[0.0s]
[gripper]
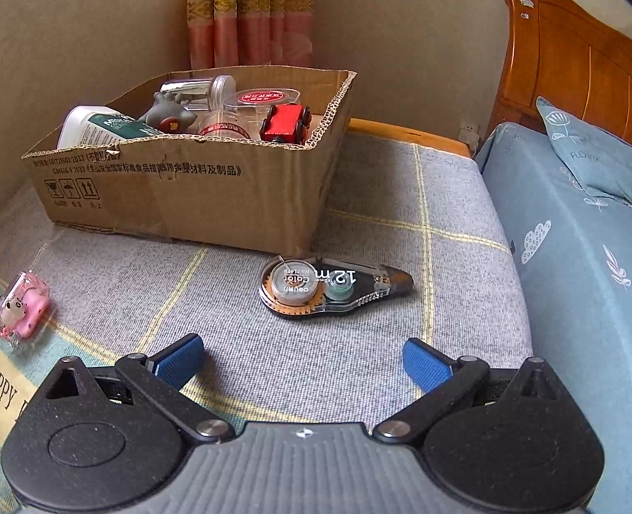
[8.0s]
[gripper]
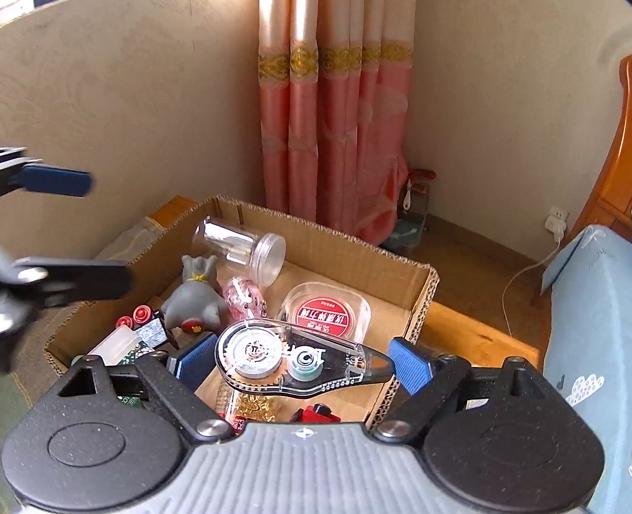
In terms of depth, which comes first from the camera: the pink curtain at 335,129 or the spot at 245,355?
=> spot at 245,355
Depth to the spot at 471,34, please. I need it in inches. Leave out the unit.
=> 28.1
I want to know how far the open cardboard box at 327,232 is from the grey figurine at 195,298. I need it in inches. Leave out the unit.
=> 5.3
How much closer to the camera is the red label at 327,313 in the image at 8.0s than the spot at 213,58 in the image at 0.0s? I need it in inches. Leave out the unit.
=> 11.8
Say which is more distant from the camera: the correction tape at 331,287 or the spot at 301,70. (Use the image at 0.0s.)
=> spot at 301,70
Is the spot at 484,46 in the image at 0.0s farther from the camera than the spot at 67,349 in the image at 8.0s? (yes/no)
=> yes
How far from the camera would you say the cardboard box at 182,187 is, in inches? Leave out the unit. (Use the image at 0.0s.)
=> 6.4
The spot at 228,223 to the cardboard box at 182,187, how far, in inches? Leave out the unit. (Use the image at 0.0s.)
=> 1.4
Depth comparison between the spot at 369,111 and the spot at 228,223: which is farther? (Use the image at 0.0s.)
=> spot at 369,111
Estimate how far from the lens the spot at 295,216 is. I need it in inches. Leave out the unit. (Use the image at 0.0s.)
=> 6.5
